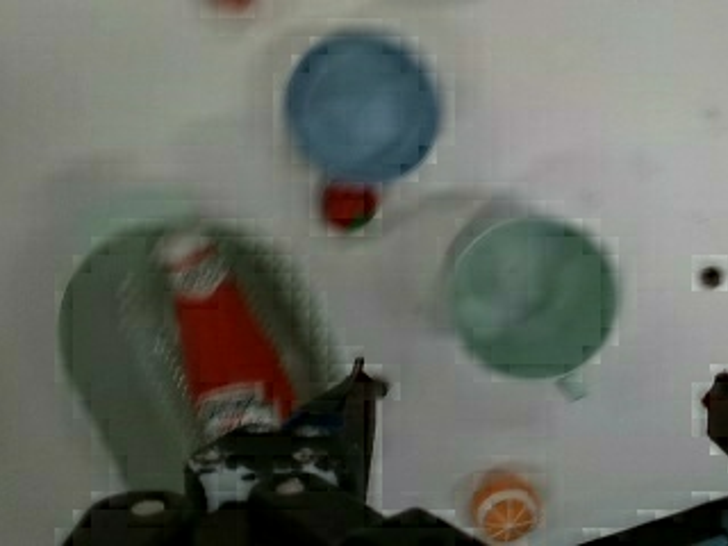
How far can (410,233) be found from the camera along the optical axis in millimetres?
533

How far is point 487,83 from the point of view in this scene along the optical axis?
549 mm

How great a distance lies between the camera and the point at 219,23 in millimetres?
532

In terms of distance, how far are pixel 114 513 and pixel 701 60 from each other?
555 mm

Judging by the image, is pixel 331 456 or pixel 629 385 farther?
pixel 629 385

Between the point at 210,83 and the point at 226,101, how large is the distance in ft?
0.058

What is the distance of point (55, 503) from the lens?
0.529m

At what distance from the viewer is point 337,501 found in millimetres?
99

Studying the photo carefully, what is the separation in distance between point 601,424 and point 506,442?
0.070 metres

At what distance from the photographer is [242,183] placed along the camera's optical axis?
21.46 inches

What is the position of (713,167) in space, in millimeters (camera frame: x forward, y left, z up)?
(516, -261, 79)

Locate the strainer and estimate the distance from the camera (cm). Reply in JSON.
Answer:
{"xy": [96, 342], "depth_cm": 53.7}

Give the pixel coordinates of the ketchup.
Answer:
(219, 342)

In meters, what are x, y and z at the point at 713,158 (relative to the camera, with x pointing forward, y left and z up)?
(0.517, -0.262, 0.086)

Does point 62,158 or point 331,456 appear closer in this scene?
point 331,456

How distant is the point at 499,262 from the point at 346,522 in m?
0.440

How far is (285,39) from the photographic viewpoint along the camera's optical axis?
526mm

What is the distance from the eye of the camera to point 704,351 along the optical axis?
50.1 centimetres
